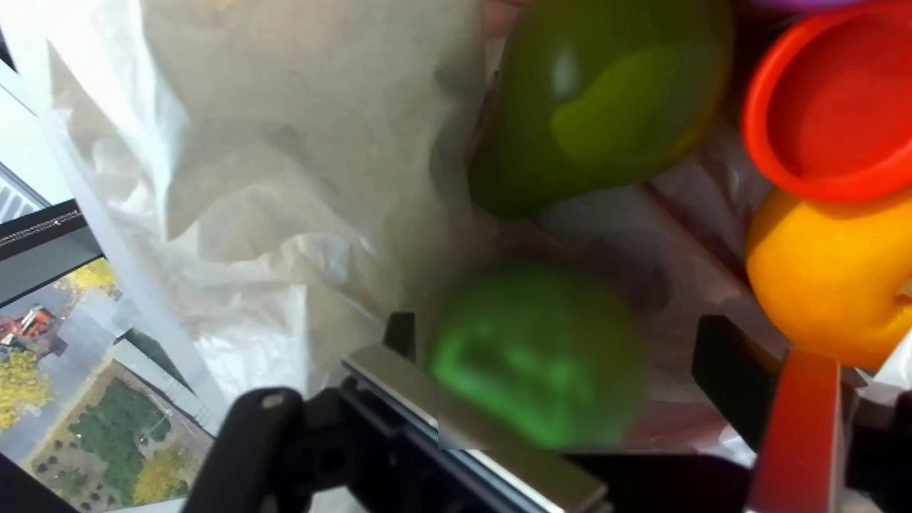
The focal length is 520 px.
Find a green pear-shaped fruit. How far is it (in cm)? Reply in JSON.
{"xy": [615, 70], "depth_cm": 12.6}
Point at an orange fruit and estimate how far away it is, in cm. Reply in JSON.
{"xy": [828, 248], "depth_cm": 14.8}
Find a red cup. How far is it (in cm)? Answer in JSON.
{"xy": [828, 104], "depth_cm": 13.5}
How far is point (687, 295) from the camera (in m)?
0.196
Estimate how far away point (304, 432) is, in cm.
10.4
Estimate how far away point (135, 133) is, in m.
0.105
